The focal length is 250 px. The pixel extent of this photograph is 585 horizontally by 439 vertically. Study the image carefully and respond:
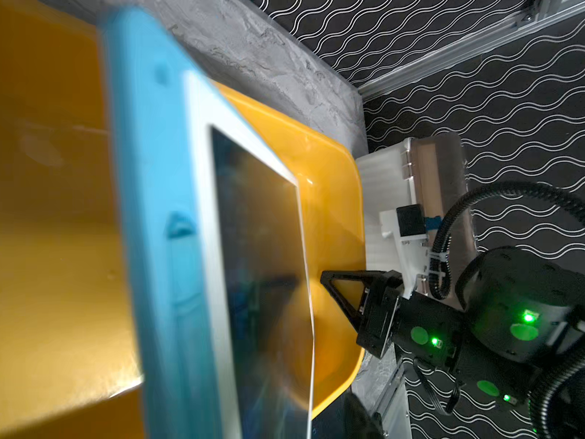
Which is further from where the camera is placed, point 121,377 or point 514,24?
point 514,24

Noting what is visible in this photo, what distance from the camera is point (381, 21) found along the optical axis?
435 millimetres

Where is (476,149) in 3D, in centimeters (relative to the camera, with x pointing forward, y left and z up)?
(54.0, -42.5, 15.0)

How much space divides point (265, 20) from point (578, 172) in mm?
629

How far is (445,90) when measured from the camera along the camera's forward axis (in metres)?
0.566

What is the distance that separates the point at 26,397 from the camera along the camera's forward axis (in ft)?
0.509

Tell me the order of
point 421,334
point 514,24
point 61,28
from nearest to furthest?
point 61,28 → point 421,334 → point 514,24

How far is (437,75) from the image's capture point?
22.44 inches

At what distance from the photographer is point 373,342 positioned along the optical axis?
0.813 ft

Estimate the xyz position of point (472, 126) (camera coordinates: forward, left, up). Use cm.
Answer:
(54.1, -41.6, 20.2)

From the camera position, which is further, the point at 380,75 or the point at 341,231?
the point at 380,75

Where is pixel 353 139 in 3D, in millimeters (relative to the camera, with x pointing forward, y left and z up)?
(569, -144, 178)

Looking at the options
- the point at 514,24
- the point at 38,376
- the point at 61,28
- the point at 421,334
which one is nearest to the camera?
the point at 61,28

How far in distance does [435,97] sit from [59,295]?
2.395 ft

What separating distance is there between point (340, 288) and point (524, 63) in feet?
1.963

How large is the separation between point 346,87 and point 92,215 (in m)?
0.531

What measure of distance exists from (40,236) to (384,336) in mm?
279

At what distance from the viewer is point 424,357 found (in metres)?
0.234

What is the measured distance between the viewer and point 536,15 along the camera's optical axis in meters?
0.440

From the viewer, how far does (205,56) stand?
0.264 metres

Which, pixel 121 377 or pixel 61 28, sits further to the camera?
pixel 121 377

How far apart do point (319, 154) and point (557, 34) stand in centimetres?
56.7
